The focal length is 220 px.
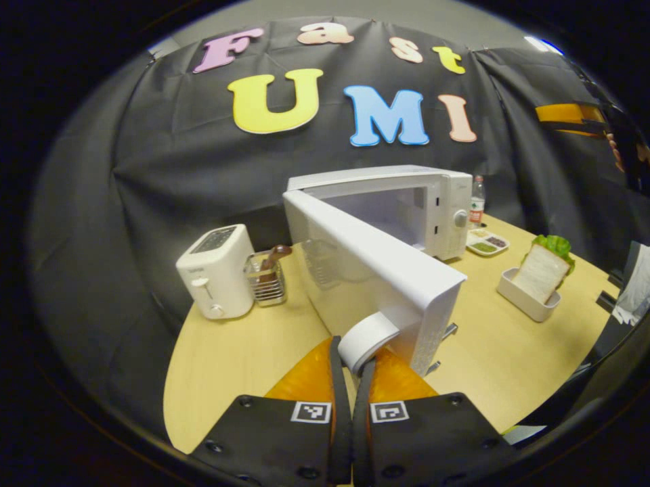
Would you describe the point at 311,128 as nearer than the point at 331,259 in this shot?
No

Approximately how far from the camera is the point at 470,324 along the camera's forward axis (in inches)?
12.74

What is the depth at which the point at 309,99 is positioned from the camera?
24.19 inches

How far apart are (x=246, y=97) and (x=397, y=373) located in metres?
0.881

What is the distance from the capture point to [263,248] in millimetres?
775

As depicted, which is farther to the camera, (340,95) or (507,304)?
(340,95)

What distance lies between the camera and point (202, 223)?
678 millimetres

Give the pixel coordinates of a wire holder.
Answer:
[267, 279]

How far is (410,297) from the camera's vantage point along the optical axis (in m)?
0.095

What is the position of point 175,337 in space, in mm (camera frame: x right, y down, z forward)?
(-666, 450, 690)

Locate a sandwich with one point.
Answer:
[541,272]

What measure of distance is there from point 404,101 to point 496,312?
3.019 ft

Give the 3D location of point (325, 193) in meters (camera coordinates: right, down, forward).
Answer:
(-0.001, -0.117, 0.431)

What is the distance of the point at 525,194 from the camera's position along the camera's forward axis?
76.6 centimetres

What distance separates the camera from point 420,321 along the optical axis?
9.2 centimetres

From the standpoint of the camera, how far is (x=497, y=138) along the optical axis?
740 millimetres

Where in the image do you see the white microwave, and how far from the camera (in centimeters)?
(429, 203), 48.5 centimeters

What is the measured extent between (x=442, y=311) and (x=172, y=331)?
1.020 metres

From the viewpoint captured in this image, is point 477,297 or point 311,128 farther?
point 311,128

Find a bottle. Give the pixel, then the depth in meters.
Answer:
(477, 201), 0.649 meters

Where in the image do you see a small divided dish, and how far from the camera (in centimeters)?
(487, 242), 58.6 centimeters

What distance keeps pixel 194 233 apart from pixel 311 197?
0.596 metres

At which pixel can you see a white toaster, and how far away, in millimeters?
(214, 270), 384 millimeters
